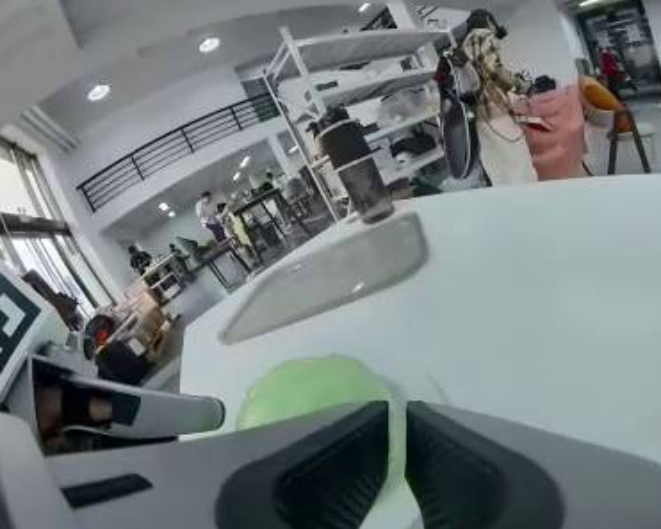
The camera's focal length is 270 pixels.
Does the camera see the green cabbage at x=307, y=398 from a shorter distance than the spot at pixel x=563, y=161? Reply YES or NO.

YES

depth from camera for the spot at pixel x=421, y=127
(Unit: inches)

~131.0 in

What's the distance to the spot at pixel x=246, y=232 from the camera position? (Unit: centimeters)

~331.2 cm

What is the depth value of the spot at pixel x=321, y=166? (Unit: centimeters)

~235.6 cm

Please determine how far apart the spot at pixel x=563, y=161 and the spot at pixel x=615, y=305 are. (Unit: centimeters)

~198.0 cm

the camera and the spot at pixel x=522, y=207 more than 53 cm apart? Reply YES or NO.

NO

